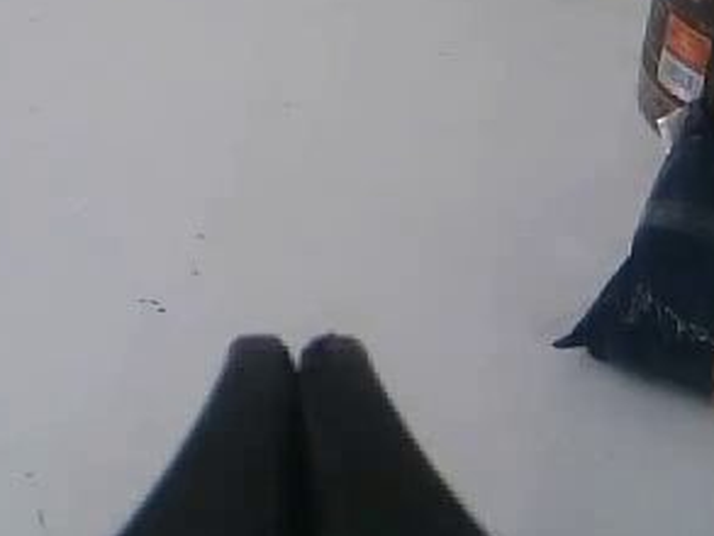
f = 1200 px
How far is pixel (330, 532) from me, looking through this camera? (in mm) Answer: ~85 millimetres.
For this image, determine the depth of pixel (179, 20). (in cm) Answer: ~42.7 centimetres.
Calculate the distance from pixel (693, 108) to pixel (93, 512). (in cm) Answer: ~20.0 centimetres.
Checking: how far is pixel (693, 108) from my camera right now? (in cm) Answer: ~35.2 centimetres.
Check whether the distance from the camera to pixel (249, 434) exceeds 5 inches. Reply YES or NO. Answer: NO.
